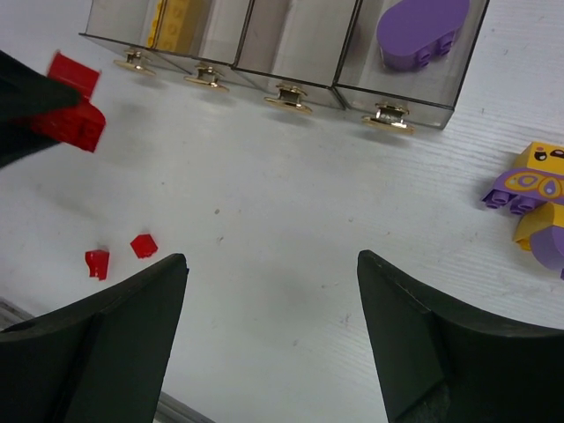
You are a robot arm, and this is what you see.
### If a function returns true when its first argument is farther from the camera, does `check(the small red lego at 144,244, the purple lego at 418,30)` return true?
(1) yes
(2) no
(1) yes

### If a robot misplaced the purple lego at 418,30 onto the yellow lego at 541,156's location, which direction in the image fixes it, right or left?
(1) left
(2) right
(1) left

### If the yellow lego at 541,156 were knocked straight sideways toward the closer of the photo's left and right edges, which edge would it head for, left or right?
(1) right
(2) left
(1) right

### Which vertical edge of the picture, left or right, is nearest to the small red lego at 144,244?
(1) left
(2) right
(1) left

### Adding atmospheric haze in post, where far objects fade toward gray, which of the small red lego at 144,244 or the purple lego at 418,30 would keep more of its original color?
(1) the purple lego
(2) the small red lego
(1) the purple lego

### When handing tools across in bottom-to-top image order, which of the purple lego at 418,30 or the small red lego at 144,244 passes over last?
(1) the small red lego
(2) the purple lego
(2) the purple lego

